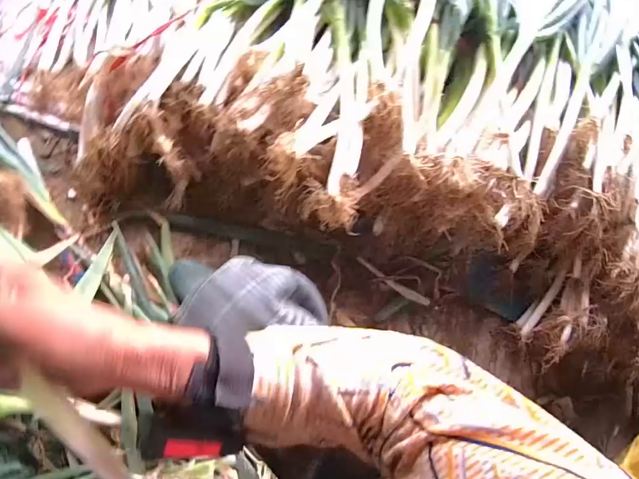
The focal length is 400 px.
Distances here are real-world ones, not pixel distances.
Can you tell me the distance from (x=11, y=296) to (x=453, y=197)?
65.8cm

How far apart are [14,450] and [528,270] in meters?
1.16

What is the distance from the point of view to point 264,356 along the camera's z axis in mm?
224

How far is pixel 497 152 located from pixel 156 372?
2.224ft

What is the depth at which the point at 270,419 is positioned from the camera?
0.740 feet

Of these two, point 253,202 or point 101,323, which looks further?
point 253,202

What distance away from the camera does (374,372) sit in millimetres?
249

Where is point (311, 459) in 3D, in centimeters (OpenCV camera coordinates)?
(0.2, 19.3, 31.2)

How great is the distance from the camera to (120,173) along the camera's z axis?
703mm

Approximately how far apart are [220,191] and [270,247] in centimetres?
14.6

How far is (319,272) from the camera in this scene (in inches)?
31.07

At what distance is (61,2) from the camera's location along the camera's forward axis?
788mm

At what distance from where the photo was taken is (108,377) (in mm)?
178

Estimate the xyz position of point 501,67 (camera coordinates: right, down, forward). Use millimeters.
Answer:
(391, -342, 692)

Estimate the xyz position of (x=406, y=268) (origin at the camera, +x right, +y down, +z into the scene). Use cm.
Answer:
(17.8, 5.6, 78.6)

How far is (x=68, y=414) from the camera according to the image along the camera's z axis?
196 millimetres

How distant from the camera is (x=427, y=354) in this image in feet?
0.87

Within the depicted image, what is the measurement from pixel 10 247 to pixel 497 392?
28.71 inches

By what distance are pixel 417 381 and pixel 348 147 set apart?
458mm
